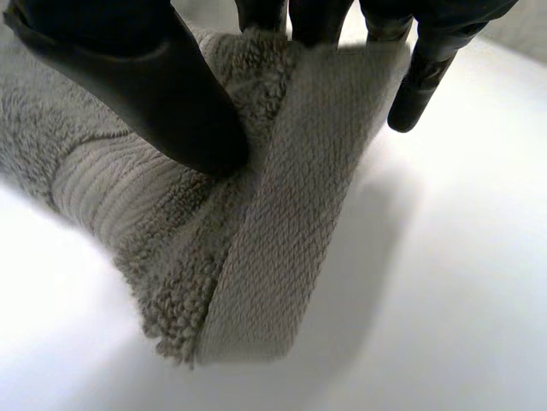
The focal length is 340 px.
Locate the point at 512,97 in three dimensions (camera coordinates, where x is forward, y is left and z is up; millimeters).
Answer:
(360, -261, 114)

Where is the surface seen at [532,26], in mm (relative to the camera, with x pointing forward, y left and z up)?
(504, -396, 266)

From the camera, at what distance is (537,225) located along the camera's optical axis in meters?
0.210

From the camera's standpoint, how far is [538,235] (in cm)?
20.6

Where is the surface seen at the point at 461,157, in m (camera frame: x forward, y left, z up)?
(0.246, -0.140, 0.033)

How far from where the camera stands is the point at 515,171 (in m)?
0.245

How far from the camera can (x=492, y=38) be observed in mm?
537

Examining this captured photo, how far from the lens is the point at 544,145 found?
282mm

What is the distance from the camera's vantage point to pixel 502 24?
52.4 cm

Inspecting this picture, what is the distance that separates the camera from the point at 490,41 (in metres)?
0.539

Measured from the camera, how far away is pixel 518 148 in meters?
0.270

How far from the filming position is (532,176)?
24.5 centimetres
